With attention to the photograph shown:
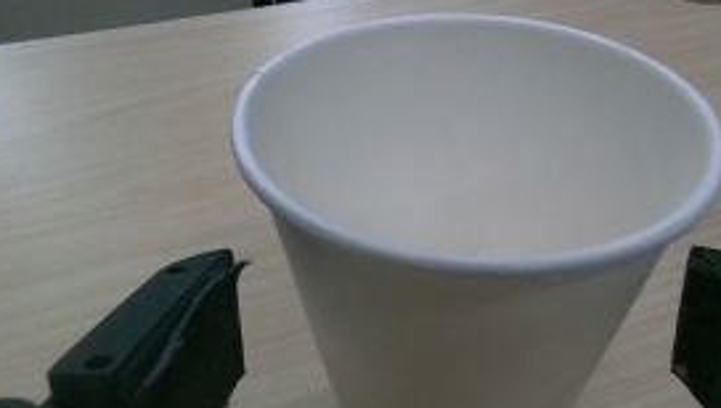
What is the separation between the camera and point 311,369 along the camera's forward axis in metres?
0.163

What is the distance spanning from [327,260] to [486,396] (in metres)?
0.035

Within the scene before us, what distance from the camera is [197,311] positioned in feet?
0.267

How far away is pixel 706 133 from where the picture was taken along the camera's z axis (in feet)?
0.271

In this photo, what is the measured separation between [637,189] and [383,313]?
5.3 centimetres

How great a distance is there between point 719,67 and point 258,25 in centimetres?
26.7

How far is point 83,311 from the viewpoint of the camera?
0.186m

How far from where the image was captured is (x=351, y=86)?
11.9 centimetres

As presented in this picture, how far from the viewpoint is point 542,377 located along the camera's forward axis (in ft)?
0.279

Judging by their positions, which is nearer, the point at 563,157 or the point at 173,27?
the point at 563,157

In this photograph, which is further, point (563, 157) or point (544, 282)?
point (563, 157)

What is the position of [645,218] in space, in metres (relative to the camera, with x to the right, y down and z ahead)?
(0.043, 0.002, 0.083)

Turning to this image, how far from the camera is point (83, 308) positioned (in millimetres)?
187

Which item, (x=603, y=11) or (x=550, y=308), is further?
(x=603, y=11)

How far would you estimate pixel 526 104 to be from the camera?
0.121 meters

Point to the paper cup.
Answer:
(478, 255)

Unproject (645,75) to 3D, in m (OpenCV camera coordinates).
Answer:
(0.050, -0.022, 0.098)

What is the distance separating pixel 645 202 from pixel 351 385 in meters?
0.059
